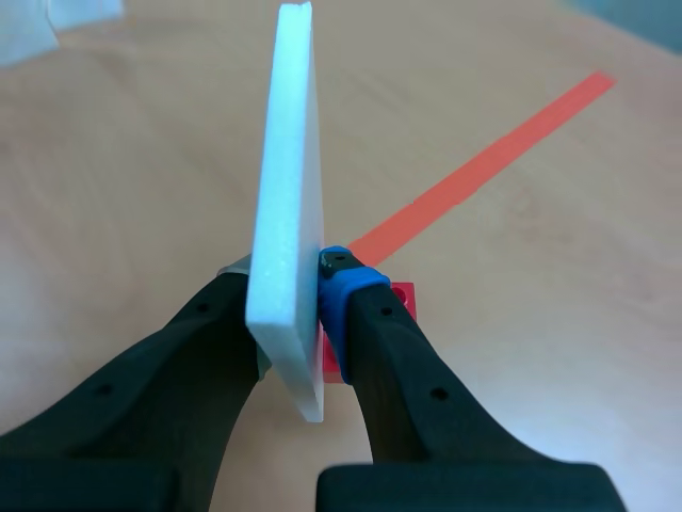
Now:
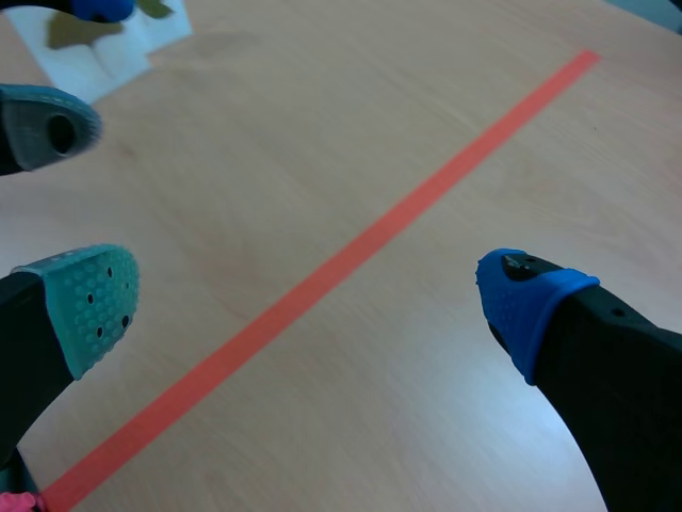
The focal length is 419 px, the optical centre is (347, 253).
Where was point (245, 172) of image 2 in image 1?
[153, 183]
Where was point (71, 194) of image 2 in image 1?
out of view
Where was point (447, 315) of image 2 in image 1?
hidden
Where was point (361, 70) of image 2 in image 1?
[327, 73]
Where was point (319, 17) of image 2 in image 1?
hidden
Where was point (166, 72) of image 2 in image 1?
[79, 54]
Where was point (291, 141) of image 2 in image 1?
[223, 148]
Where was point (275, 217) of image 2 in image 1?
[183, 246]
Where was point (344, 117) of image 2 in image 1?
hidden
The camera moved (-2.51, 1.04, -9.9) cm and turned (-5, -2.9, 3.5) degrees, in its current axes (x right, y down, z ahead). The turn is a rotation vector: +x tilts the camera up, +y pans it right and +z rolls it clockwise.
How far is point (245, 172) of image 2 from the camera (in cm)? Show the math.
Same point in image 1: (153, 183)
Lens distortion: small
With the camera's turn undone = (153, 183) rotated by (5, 2.9, -3.5) degrees = (170, 158)
Disparity in x = 170 - 245 = -75 px
Pixels from centre = 170 - 347 = -177 px
Depth = (focal length * move right - pixels from centre * move ahead) / disparity = (419 * (-2.51) - (-177) * (-9.9)) / (-75) = (-1051.69 - 1752.3) / (-75) = -2803.99 / (-75) = 37.4 cm
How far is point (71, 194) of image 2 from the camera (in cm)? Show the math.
Same point in image 1: out of view, so can't triangulate
Depth by eye ≈ 35.9 cm
